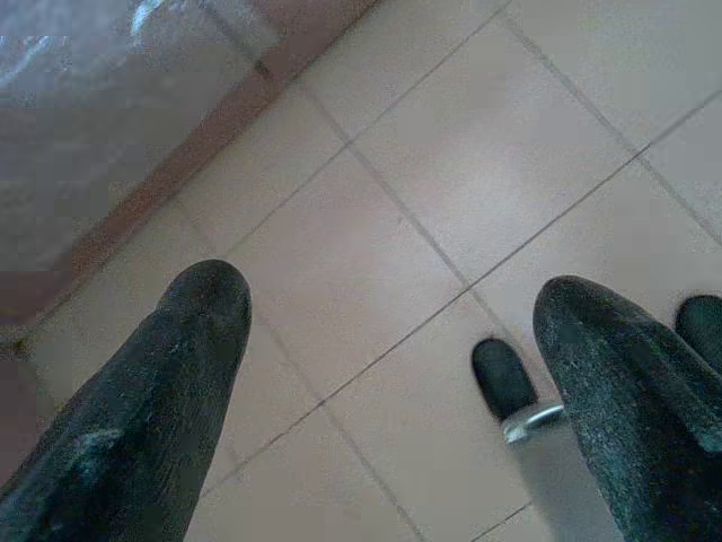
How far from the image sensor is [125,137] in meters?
0.59

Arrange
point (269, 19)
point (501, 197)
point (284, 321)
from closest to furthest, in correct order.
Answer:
point (269, 19), point (501, 197), point (284, 321)

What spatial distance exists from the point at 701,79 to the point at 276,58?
1.914 feet

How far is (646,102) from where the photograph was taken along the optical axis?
2.027 feet

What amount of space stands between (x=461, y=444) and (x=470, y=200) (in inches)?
14.24

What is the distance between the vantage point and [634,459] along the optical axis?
68 mm

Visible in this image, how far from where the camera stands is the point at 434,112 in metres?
0.69

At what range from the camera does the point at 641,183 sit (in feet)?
2.03

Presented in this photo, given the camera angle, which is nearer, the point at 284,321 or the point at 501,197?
the point at 501,197

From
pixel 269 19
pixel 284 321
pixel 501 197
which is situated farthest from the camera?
pixel 284 321

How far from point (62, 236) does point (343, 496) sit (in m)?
0.59

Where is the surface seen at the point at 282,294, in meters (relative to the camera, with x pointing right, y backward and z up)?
(-0.131, -0.760, -0.036)

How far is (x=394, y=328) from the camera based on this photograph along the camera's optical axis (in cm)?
70.7

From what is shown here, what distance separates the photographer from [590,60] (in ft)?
2.09

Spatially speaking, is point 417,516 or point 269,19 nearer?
point 269,19

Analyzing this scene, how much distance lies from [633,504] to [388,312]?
64.2cm

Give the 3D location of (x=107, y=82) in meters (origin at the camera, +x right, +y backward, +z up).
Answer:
(-0.281, -0.504, 0.211)

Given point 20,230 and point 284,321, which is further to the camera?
point 284,321

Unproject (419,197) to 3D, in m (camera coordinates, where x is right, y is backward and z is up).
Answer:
(0.088, -0.699, 0.115)

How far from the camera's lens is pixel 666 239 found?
61.2 centimetres

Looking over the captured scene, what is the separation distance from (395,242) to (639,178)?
0.35m

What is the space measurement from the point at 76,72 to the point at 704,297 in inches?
31.42

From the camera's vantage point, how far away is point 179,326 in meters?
0.07
